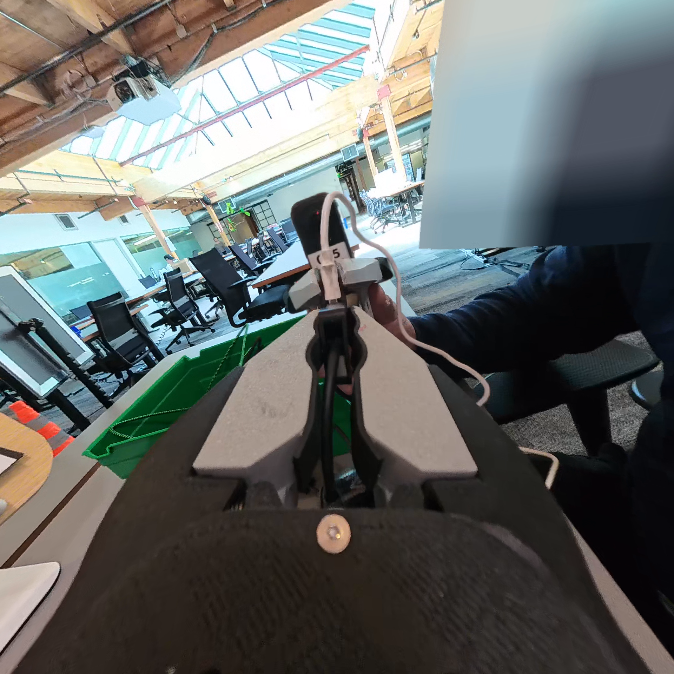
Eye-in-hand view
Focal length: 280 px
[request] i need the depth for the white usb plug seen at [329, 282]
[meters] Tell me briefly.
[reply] I'd estimate 0.134 metres.
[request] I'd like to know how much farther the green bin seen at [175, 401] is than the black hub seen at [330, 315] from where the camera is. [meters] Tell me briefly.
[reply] Around 0.317 metres deeper.
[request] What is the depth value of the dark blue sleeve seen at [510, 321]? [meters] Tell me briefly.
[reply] Roughly 0.326 metres.
